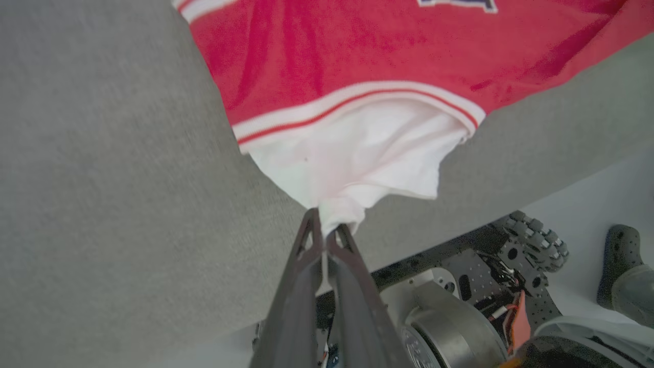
[request] Need depth of the surface at 410,133 from the camera.
[reply] 15.4cm from the camera.
[request] Need depth of the surface at 477,170 from the camera.
[reply] 19.9cm from the camera.
[request] Need depth of the surface at 399,90 from the camera.
[reply] 15.7cm from the camera.
[request] Need depth of the surface at 96,24 from the camera.
[reply] 13.9cm from the camera.
